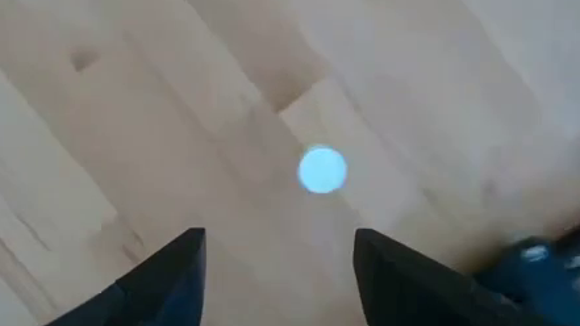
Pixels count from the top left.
> Estimate the distance from the camera to the spot at pixel x=309, y=216.
Around 31.0 cm
> Estimate the distance from the camera to the spot at pixel x=425, y=20.
Around 28.8 cm
> Estimate the distance from the camera to the spot at pixel x=238, y=239.
Around 31.5 cm
> Estimate the distance from the camera to the white-capped bottle @ x=322, y=170.
Around 30.5 cm
> Estimate the distance from the camera to the spot at pixel x=21, y=142.
Around 31.1 cm
